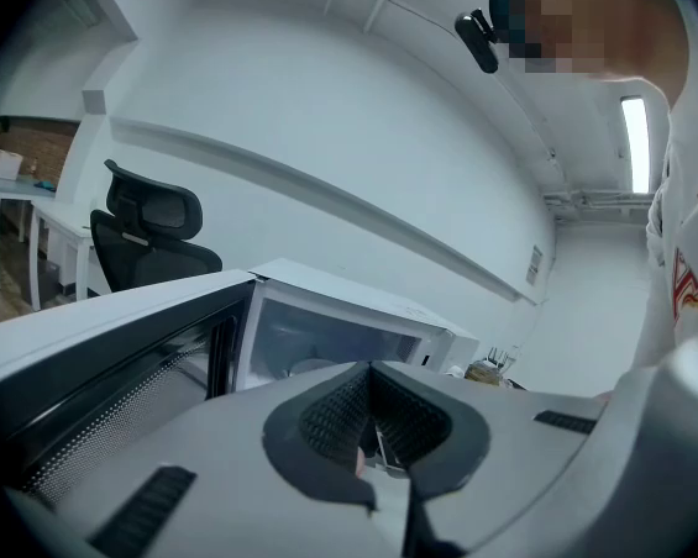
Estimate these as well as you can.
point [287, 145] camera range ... 1023 mm
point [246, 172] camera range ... 1117 mm
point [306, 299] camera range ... 270 mm
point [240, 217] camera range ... 1174 mm
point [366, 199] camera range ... 1221 mm
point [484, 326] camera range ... 1980 mm
